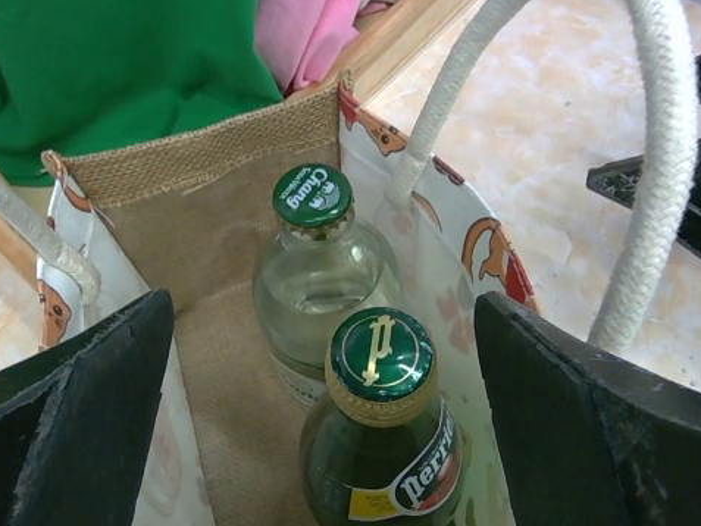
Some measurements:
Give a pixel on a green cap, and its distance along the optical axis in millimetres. x=313, y=196, 189 mm
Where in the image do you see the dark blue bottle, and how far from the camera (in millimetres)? The camera can't see the dark blue bottle from here.
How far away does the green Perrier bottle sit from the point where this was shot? 172 mm
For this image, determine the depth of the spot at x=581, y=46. 469 mm
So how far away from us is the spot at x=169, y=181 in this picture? 249 mm
